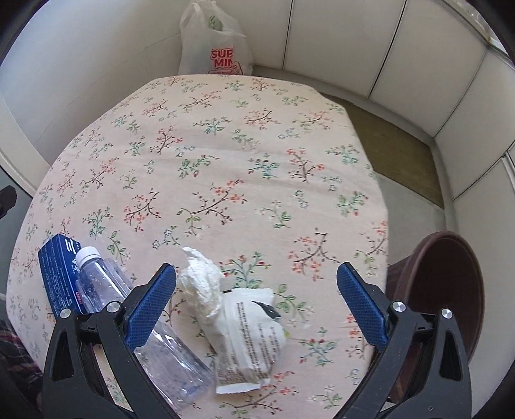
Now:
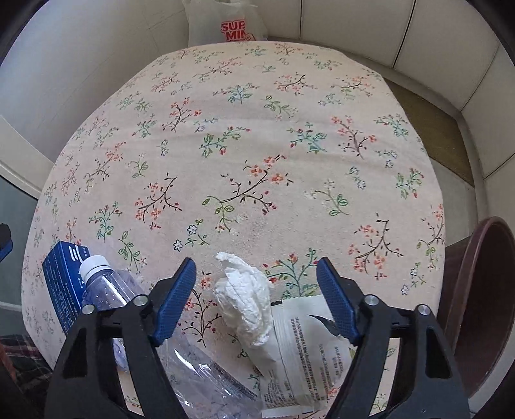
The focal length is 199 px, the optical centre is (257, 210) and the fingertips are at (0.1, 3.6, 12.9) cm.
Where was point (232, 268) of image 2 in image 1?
[193, 257]
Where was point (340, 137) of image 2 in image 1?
[291, 166]
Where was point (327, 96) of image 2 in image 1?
[287, 130]
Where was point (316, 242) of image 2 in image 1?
[262, 248]
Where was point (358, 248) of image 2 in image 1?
[297, 254]
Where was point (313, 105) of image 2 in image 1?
[273, 138]
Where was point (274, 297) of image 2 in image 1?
[226, 287]
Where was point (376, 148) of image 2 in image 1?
[322, 174]
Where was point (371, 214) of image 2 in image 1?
[311, 228]
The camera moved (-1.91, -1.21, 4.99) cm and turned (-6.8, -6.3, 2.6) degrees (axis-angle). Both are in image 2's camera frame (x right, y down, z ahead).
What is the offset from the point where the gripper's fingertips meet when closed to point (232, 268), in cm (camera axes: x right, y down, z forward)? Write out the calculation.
Same point in image 1: (193, 257)
Lens distortion: small
Corrected for the turn = (193, 257) rotated by (6.8, 6.3, -2.6) degrees = (219, 234)
Shift in y = 234 - 268 = -34 px
Pixels from centre = 234 - 210 = 24 px
Depth = (focal length × move down - pixels from centre × move ahead) / shift = (199 × (-1.21) - 24 × 4.99) / (-34) = (-240.79 - 119.76) / (-34) = -360.55 / (-34) = 10.6 cm
Right of the camera = (x - centre x) × depth / focal length = (232 - 257) × 10.6 / 199 = -1.3 cm
Down from the camera = (y - centre y) × depth / focal length = (268 - 210) × 10.6 / 199 = 3.1 cm
Offset = (right, down, depth) - fingertips = (-1.3, 3.1, 10.6) - (0.1, 3.6, 12.9) = (-1.4, -0.5, -2.3) cm
If I closed now, would that point be between the fingertips? maybe
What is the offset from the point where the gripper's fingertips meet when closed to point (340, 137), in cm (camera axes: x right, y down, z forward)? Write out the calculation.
Same point in image 1: (291, 166)
Lens distortion: too large to triangulate
Depth by eye ≈ 18.3 cm
Right of the camera ≈ 8.5 cm
Down from the camera ≈ -7.6 cm
Offset = (right, down, depth) - fingertips = (8.5, -7.6, 18.3) - (0.1, 3.6, 12.9) = (8.4, -11.2, 5.4) cm
If I closed now, would that point be between the fingertips? no
